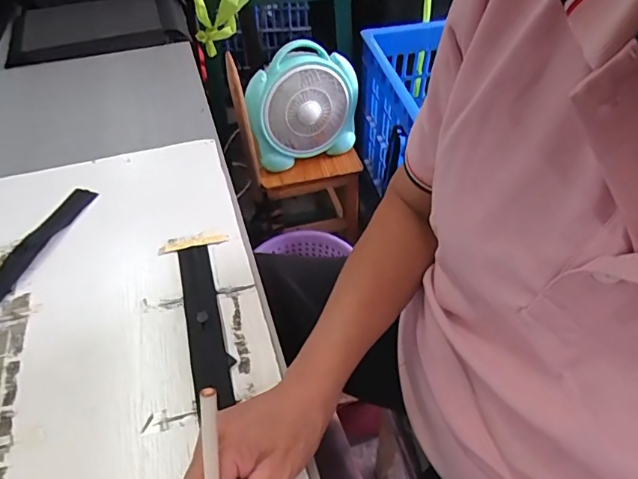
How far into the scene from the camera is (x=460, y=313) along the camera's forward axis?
1.157 feet

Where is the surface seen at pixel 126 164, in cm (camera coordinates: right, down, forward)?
(-23.4, -9.1, 59.5)

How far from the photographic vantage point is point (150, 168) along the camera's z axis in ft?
1.991

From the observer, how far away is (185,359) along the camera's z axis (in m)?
0.421

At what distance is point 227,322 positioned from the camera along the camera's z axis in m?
0.448

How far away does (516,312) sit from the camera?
0.902 ft

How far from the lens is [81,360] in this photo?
43.0 cm

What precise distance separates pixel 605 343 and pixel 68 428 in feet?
1.247

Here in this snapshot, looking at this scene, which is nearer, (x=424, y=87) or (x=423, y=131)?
(x=423, y=131)

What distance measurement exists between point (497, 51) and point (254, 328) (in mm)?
301

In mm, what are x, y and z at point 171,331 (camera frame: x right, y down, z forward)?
(-134, 84, 444)

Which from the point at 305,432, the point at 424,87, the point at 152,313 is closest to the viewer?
the point at 305,432

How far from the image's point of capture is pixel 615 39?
182mm

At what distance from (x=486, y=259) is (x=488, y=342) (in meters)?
0.068

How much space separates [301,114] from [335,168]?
15.9cm

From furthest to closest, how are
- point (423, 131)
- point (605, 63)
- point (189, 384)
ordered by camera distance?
point (189, 384) → point (423, 131) → point (605, 63)

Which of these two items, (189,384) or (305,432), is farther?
(189,384)

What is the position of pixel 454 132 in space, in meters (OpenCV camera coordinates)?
(0.081, -0.064, 0.293)

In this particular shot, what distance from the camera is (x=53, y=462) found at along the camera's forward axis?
1.206 feet

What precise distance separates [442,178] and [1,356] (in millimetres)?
398

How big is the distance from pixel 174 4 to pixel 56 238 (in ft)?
1.919

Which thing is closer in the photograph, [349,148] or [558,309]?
[558,309]

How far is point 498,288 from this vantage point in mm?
281
